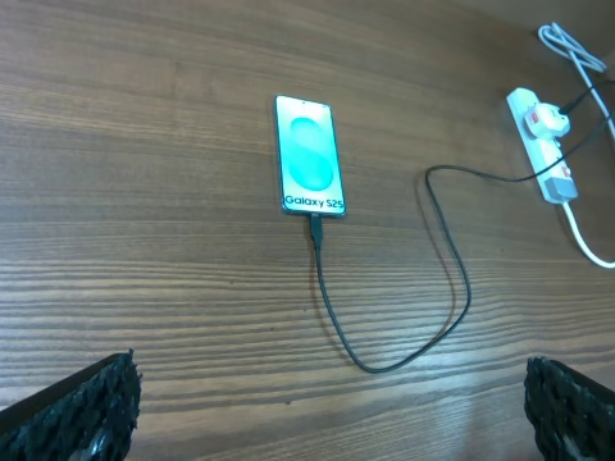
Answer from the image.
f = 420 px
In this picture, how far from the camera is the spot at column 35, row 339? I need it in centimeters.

29.8cm

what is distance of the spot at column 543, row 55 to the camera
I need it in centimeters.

80.4cm

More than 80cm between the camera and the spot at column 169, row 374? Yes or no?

no

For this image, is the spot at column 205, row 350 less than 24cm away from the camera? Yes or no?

no

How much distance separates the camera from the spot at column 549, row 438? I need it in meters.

0.086m

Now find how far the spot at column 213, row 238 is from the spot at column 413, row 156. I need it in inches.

11.1in

